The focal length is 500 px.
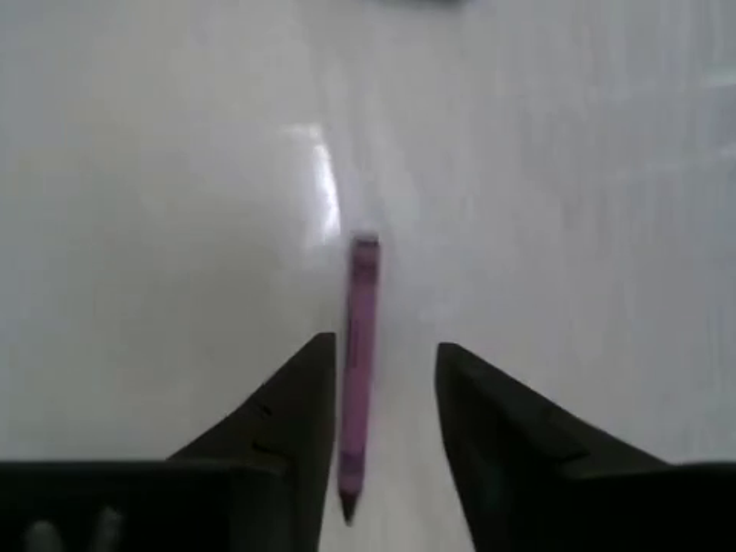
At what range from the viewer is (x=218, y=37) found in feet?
0.514

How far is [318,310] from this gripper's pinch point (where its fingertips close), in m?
0.056

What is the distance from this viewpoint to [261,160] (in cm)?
15.8

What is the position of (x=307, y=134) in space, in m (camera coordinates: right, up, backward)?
(-0.020, 0.047, -0.162)

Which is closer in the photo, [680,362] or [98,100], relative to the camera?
[98,100]

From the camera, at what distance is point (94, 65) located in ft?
0.486

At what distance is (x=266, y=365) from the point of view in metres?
0.157

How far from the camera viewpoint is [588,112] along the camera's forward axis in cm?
18.4

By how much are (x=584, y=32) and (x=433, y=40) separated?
59 mm

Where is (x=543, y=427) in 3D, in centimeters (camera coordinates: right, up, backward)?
(2.4, -2.0, -6.8)

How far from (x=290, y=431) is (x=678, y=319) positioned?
0.177 m

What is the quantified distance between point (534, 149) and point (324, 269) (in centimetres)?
8.6

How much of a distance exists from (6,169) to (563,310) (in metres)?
0.187

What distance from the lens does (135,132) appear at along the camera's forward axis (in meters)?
0.150

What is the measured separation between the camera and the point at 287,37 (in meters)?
0.162

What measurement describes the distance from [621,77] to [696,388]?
0.119m

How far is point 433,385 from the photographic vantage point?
0.168 m

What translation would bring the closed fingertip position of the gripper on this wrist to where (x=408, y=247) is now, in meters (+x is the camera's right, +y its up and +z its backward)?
(0.010, 0.028, -0.058)

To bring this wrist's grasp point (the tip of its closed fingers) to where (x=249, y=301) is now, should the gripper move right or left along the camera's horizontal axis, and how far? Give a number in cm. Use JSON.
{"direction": "left", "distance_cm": 4.2}

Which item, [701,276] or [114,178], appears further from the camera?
[701,276]

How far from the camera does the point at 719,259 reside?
19.4 cm

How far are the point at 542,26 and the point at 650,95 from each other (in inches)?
1.94

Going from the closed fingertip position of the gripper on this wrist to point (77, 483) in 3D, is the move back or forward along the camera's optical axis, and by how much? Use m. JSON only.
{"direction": "back", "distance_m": 0.076}

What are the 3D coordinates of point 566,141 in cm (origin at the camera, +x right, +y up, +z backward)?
(7.1, 4.8, -18.2)

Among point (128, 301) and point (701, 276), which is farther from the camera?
point (701, 276)
